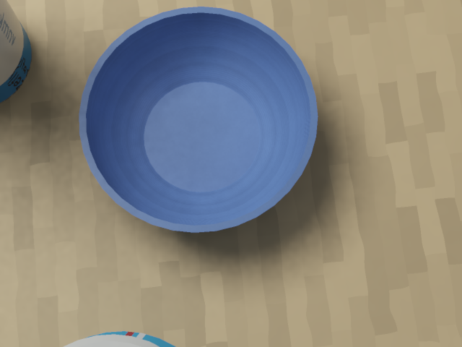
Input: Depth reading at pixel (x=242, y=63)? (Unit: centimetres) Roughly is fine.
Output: approximately 38 cm
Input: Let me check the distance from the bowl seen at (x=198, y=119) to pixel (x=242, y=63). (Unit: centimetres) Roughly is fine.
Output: approximately 3 cm
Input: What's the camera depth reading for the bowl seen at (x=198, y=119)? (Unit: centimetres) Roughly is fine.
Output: approximately 39 cm
